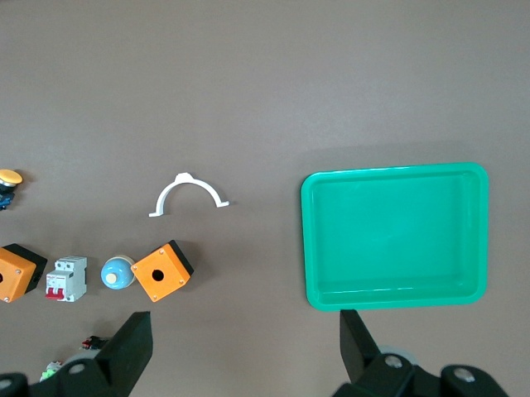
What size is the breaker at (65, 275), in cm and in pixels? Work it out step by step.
True size ≈ 7.9 cm
Edge pixels: (65, 301), (66, 257)
Size in pixels = √((66 − 65)² + (301 − 257)²) = 44 px
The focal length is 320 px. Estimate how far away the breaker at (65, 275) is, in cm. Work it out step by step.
Distance = focal length × true size / size in pixels = 320 × 7.9 / 44 = 57.5 cm
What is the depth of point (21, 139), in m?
0.61
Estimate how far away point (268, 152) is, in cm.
59.7
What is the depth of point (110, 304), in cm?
64.5
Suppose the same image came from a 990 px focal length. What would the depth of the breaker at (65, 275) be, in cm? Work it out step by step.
Distance = focal length × true size / size in pixels = 990 × 7.9 / 44 = 177.8 cm
